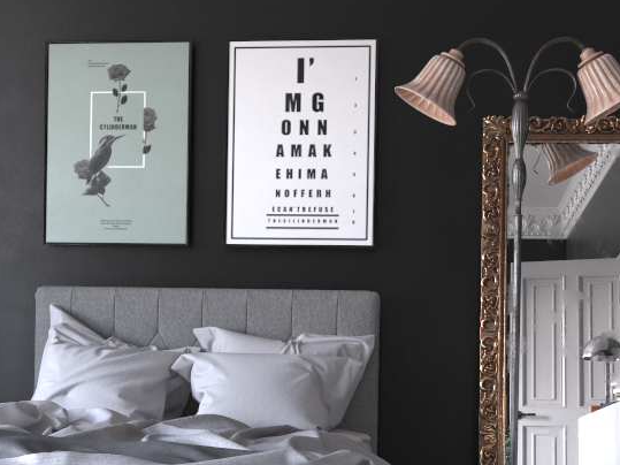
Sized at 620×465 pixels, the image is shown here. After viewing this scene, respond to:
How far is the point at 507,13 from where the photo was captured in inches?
209

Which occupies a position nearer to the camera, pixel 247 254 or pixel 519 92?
pixel 519 92

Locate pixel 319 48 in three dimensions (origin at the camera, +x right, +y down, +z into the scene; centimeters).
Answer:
(5, -94, 534)

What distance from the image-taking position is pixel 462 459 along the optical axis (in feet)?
16.9

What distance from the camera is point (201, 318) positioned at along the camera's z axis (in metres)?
5.17

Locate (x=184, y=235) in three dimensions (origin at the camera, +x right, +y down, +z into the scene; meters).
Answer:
(-0.65, 0.02, 5.33)

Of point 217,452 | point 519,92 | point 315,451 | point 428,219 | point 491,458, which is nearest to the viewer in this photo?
point 217,452

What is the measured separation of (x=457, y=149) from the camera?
17.3 feet

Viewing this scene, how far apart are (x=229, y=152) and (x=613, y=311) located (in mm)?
2096

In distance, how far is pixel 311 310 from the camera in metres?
5.12

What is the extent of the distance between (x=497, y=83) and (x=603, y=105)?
0.90 meters

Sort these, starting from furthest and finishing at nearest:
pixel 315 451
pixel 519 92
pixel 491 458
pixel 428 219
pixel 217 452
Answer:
pixel 428 219 > pixel 491 458 > pixel 519 92 > pixel 315 451 > pixel 217 452

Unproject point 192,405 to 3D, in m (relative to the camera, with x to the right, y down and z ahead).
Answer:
(-0.60, 0.88, 5.12)

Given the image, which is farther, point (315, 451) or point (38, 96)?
point (38, 96)

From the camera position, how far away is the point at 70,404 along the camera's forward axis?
4566 mm

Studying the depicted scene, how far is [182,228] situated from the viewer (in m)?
5.33

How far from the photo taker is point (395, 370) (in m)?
5.22

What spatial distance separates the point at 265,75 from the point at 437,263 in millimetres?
1314

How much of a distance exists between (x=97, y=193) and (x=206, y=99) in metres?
0.76

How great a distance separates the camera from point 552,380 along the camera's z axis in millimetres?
5003

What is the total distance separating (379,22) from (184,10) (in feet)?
3.36

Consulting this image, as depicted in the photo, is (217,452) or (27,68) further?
(27,68)

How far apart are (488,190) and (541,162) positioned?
30cm
